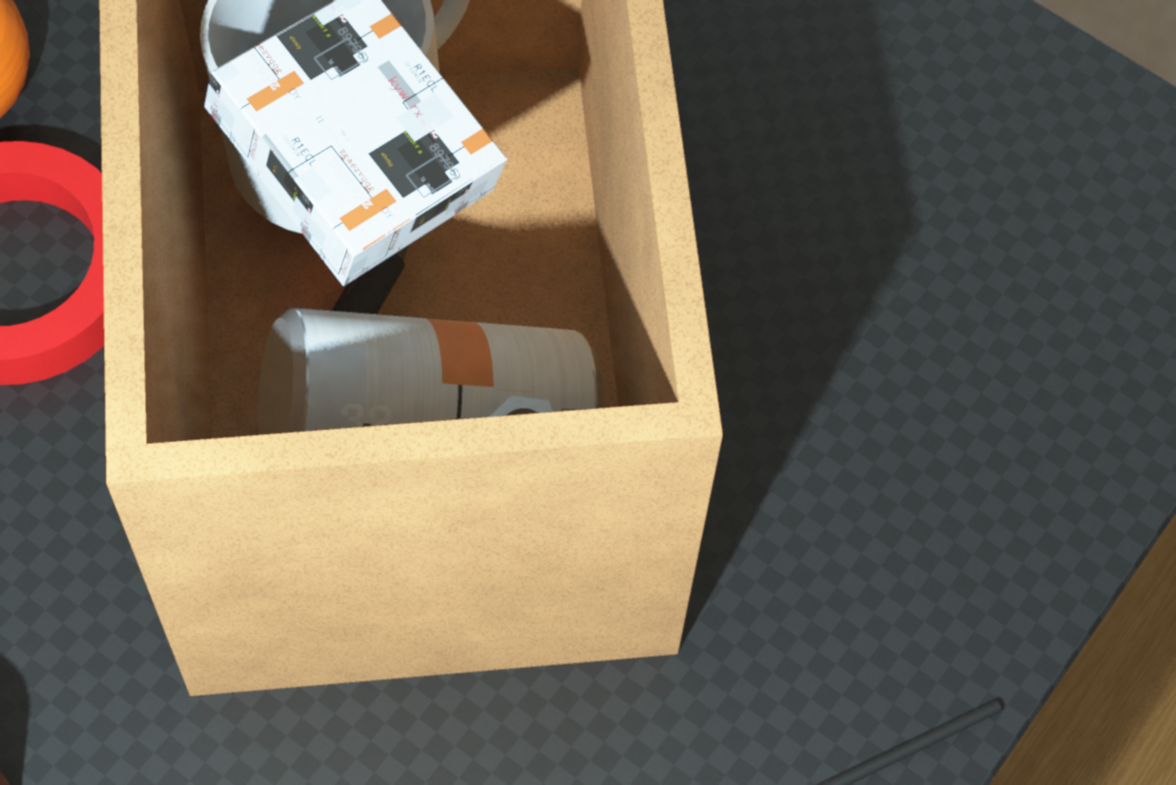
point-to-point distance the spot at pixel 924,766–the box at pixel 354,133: 34.4 cm.
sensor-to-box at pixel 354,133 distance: 85.2 cm.
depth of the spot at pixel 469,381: 87.5 cm.
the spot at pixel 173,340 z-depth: 86.6 cm.
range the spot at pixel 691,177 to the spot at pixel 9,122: 31.2 cm.
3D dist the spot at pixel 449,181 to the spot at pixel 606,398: 18.3 cm.
